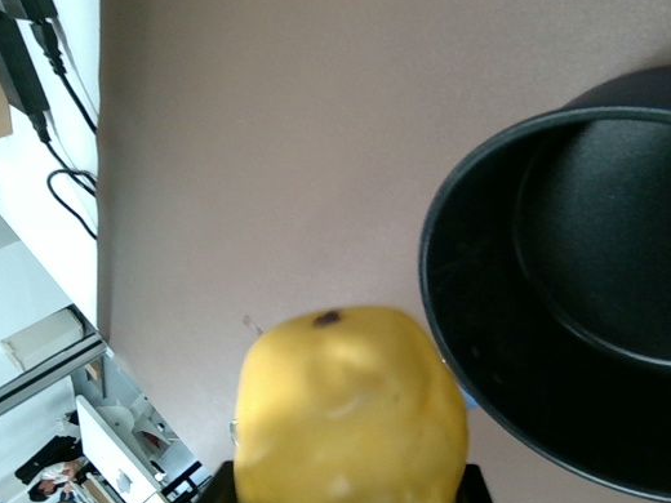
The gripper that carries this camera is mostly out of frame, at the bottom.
the pot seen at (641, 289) forward distance from tips along the gripper's axis = 10.2 centimetres
Cam-frame TCP up/down to face the pot = up
required lateral move for the pot = right
the potato fingertip range = 3.4 centimetres
